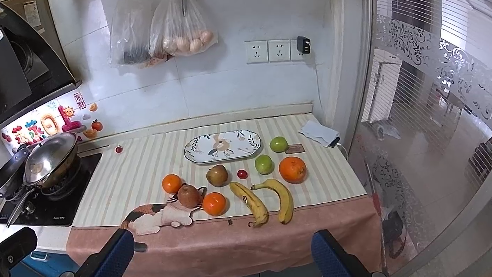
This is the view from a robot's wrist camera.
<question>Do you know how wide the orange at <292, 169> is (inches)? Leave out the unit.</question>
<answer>3.3</answer>
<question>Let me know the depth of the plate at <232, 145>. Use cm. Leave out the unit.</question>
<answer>78.8</answer>
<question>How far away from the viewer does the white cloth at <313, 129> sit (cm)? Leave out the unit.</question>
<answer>79.0</answer>
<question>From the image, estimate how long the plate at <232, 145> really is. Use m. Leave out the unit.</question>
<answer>0.278</answer>
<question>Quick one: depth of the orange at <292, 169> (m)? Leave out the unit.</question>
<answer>0.605</answer>
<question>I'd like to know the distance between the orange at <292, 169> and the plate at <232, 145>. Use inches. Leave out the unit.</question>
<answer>10.3</answer>
